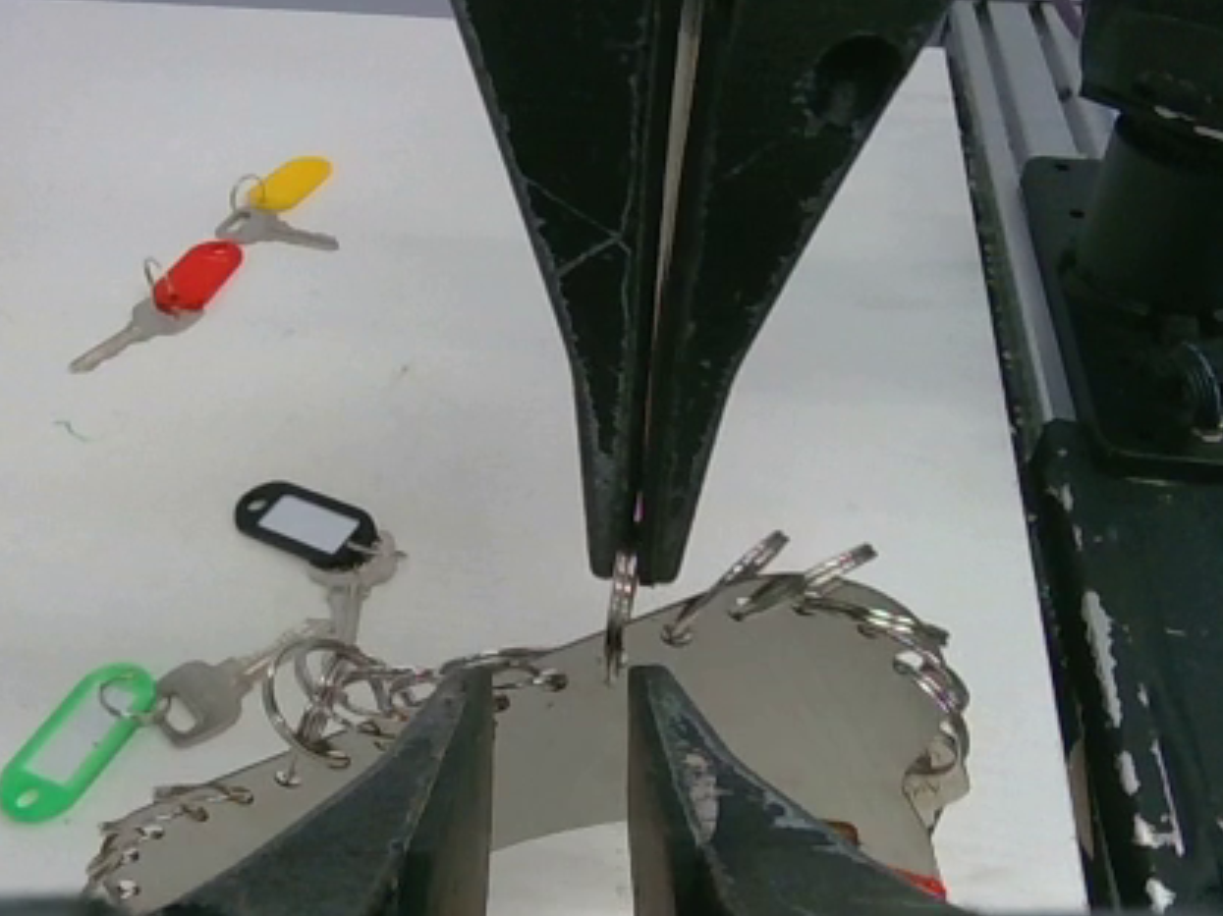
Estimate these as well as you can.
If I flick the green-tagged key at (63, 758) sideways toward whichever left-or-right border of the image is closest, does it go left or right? left
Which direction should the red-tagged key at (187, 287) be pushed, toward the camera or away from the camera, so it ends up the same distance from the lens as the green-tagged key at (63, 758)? toward the camera
